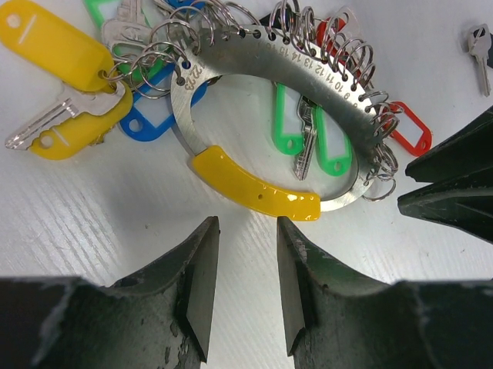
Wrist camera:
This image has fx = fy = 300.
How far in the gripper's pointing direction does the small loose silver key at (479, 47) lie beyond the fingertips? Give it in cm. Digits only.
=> 14
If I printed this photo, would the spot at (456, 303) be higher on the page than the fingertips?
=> No
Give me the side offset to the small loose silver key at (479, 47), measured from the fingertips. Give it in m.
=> right 0.18
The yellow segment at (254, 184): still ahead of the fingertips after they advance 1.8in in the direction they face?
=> No
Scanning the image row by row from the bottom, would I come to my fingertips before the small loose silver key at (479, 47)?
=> Yes
